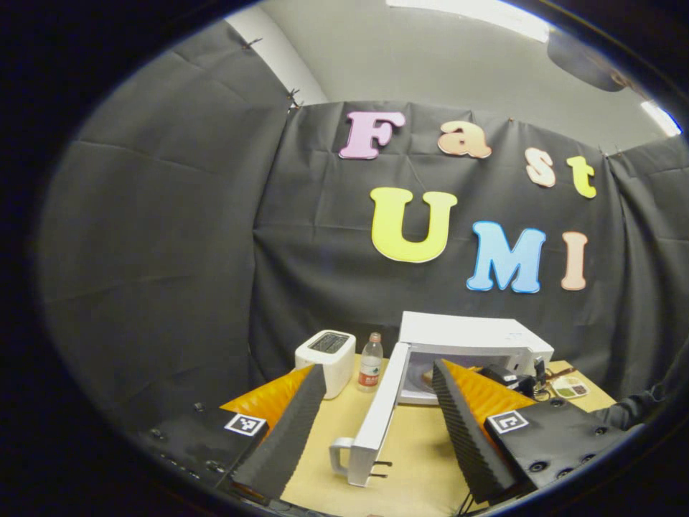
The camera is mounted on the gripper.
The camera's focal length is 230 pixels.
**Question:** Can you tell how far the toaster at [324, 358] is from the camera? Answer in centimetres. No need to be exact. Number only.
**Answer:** 55

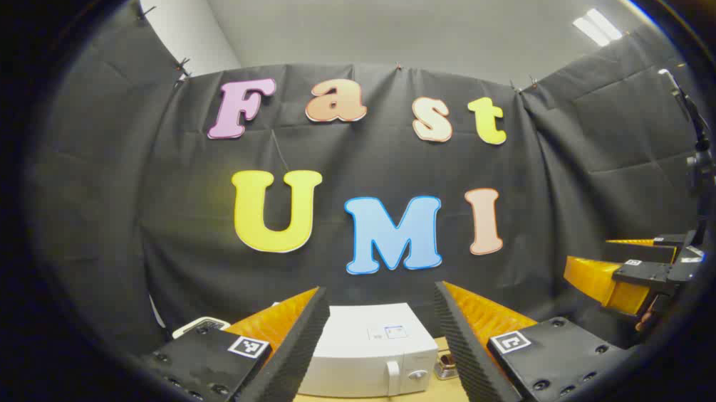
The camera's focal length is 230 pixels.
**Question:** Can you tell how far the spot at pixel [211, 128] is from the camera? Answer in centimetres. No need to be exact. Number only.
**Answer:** 83

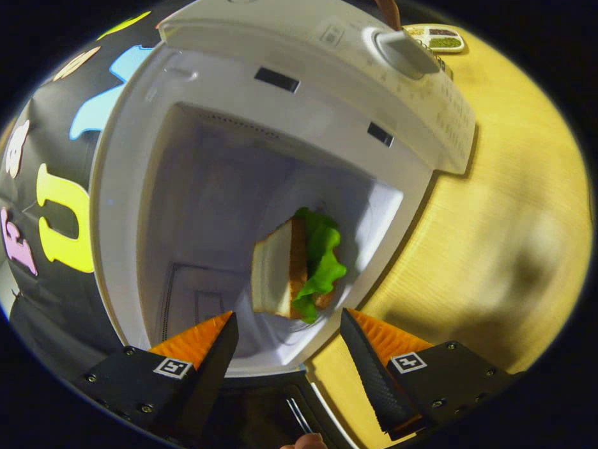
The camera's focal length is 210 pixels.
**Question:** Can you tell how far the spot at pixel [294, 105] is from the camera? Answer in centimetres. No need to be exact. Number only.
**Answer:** 8

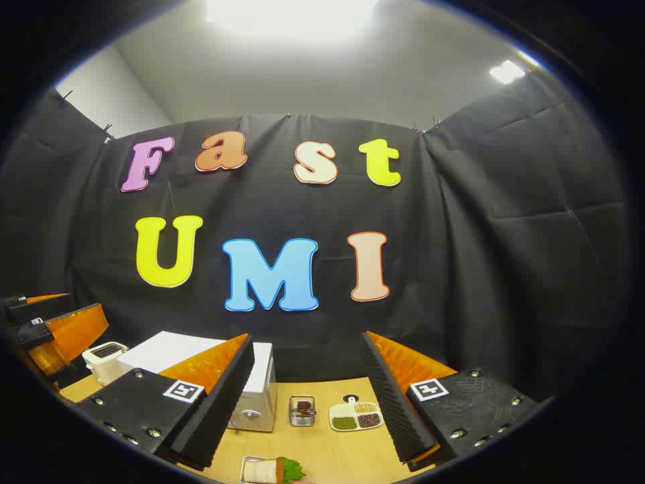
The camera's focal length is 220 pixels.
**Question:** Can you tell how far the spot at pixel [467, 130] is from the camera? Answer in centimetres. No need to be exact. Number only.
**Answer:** 68

